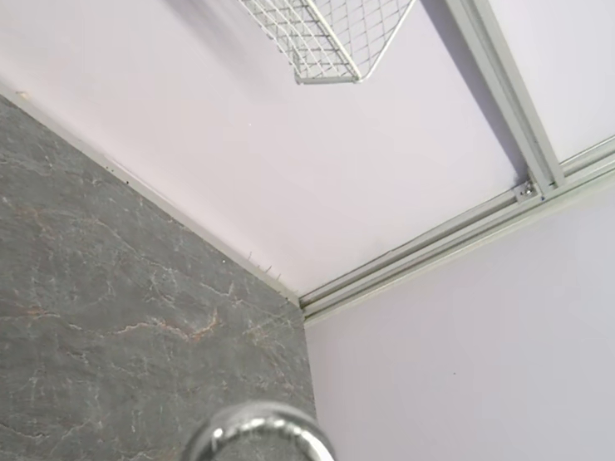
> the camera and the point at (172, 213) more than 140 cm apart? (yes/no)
No
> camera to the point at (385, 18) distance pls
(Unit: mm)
589
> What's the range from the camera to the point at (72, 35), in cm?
55.0
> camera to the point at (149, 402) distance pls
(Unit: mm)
518
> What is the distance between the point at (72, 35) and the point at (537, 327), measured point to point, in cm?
63.0
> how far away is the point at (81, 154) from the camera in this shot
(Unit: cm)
60.0
